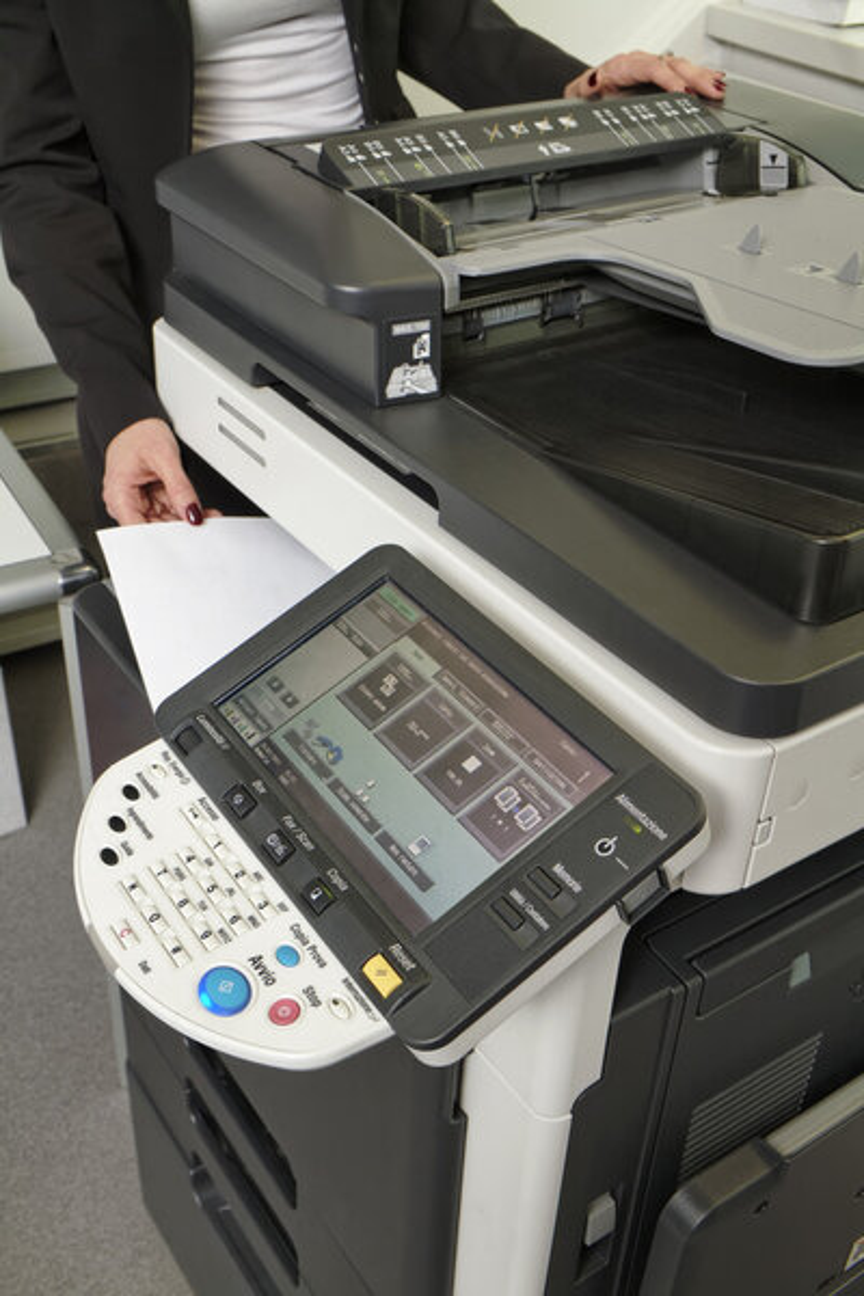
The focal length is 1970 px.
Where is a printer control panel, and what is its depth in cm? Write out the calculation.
Location: (370, 832)
Edges: (81, 901), (659, 763)
Span in the image = √((659 - 81)² + (901 - 763)²) = 594 px
Actual span ≈ 35.7 cm
Depth = focal length · actual span / span in the image = 1970 · 35.7 / 594 = 118.4 cm
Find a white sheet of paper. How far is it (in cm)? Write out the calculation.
Location: (201, 590)
Edges: (126, 618), (307, 551)
Span in the image = √((307 - 126)² + (618 - 551)²) = 193 px
Actual span ≈ 14.2 cm
Depth = focal length · actual span / span in the image = 1970 · 14.2 / 193 = 144.9 cm
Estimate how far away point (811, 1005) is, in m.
1.307
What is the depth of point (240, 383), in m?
1.451
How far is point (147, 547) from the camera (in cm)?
148.0
